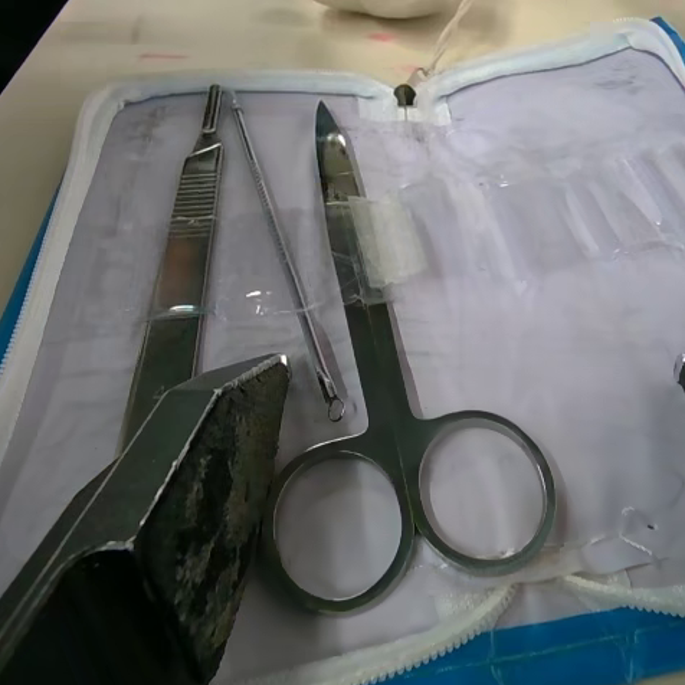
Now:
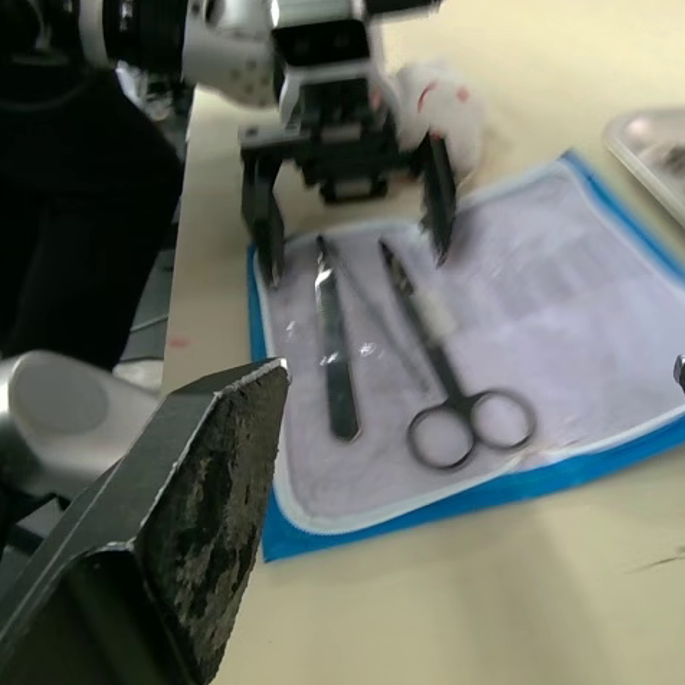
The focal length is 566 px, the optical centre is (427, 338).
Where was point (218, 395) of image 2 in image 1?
on the gripper
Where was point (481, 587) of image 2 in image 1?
out of view
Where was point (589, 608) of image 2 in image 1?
out of view
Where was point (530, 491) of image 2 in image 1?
out of view
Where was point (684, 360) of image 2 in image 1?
on the gripper
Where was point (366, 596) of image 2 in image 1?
out of view
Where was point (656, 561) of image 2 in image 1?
out of view
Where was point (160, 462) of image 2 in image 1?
on the gripper
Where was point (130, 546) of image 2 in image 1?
on the gripper
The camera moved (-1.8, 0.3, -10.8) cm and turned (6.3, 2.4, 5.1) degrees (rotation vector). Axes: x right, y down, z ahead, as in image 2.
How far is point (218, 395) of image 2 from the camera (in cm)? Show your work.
Same point in image 1: it moves with the camera, so can't triangulate
Depth by eye: about 7.0 cm
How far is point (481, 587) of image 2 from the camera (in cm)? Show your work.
Same point in image 1: out of view, so can't triangulate
Depth by eye: about 15.5 cm
